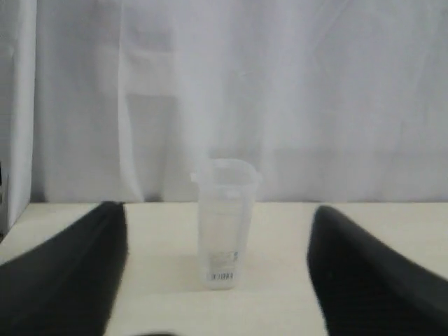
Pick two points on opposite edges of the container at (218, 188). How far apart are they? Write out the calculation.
True span ~ 17.7 cm
Opposite edges: (226, 159), (226, 288)
Apparent span = 288 - 159 = 129 px
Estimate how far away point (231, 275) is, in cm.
46.6
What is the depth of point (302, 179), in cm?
68.6
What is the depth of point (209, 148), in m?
0.63
